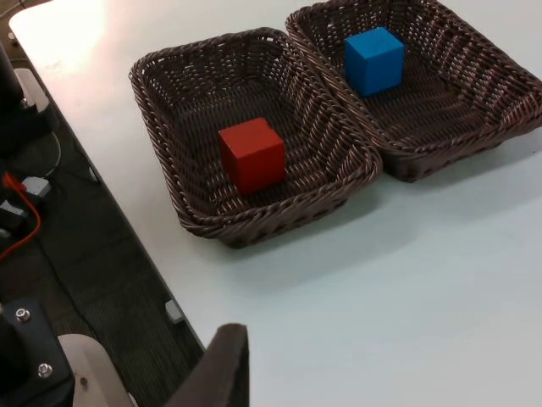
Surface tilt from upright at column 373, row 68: 2°
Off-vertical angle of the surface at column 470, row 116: 89°
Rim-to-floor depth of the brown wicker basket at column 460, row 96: 55 mm
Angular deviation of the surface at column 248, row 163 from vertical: 4°
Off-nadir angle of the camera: 43°
